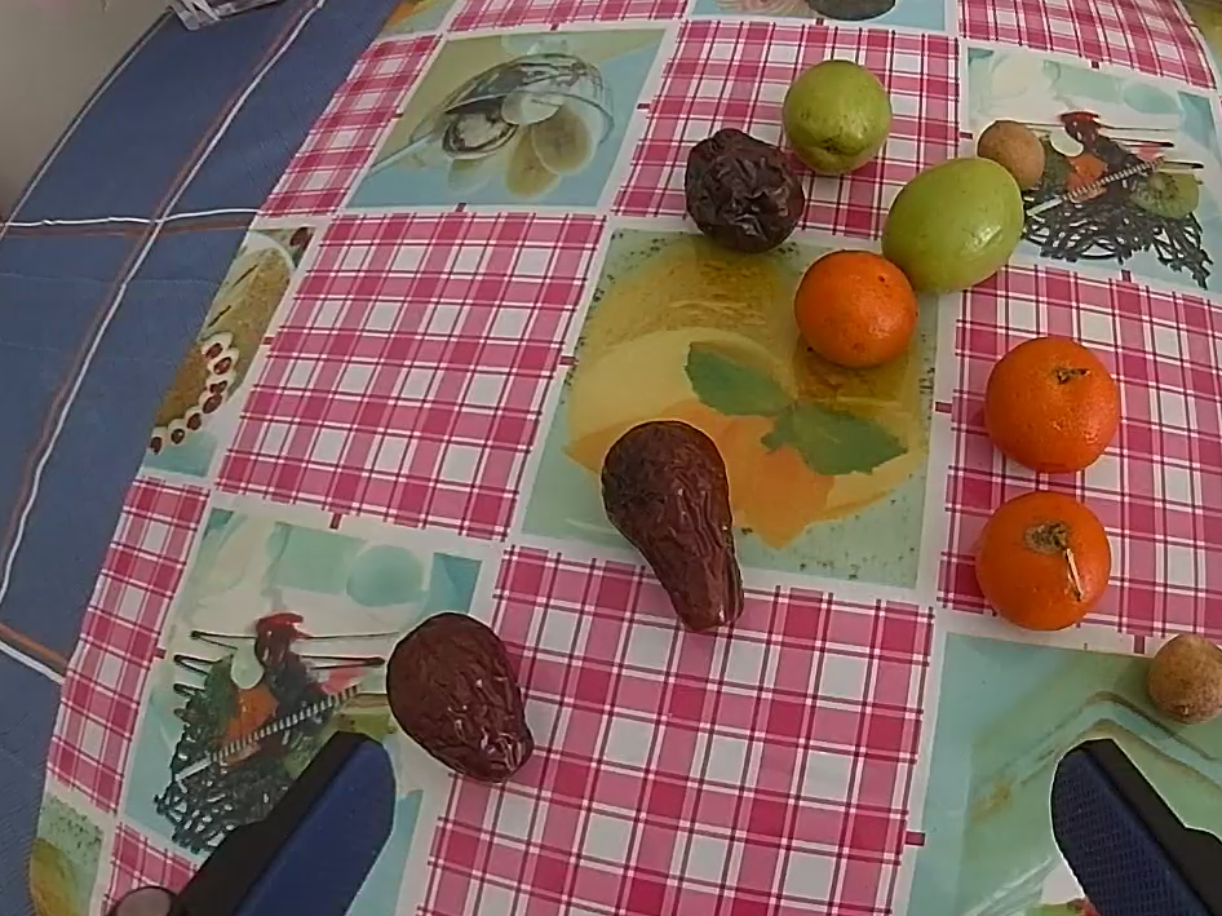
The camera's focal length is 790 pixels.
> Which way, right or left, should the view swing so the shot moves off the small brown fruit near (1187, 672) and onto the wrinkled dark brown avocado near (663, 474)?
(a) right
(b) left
b
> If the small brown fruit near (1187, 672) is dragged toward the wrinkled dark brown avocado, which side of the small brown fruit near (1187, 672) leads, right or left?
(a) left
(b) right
a
